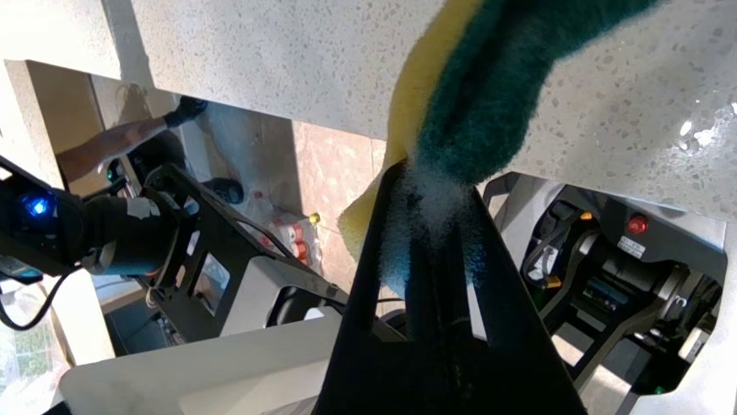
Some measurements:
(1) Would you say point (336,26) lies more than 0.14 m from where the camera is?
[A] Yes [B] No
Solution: A
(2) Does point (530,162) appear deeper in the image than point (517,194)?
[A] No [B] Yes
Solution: A
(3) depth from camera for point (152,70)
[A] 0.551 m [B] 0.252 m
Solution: A
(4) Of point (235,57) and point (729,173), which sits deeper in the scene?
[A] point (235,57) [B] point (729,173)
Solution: A
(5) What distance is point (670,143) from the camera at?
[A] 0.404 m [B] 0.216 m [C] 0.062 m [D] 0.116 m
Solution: B
